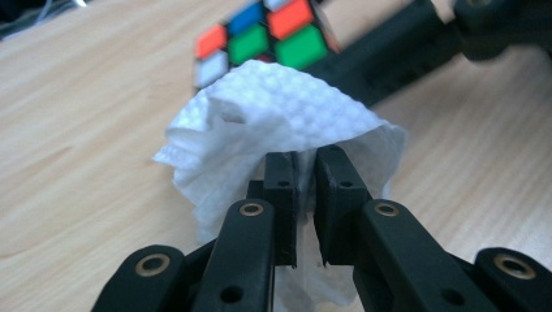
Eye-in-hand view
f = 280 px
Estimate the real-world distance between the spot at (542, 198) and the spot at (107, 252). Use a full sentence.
The direct distance between the spot at (542, 198) and the spot at (107, 252) works out to 0.229 m.
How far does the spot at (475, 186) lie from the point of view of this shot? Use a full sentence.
The camera is separated from the spot at (475, 186) by 0.150 m.
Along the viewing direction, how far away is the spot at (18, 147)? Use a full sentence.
From the viewpoint of this photo, the spot at (18, 147) is 0.201 m away.
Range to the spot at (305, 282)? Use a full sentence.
Relative to the camera, the spot at (305, 282) sits at a depth of 0.093 m.
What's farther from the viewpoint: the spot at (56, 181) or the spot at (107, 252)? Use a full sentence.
Comparing the spot at (56, 181) with the spot at (107, 252), the object at greater depth is the spot at (56, 181).
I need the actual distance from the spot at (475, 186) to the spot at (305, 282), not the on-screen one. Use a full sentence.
A straight line from the spot at (475, 186) to the spot at (305, 282) would be 0.116 m long.
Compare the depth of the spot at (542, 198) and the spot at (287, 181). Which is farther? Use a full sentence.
Of the two, the spot at (542, 198) and the spot at (287, 181), the farther is the spot at (542, 198).
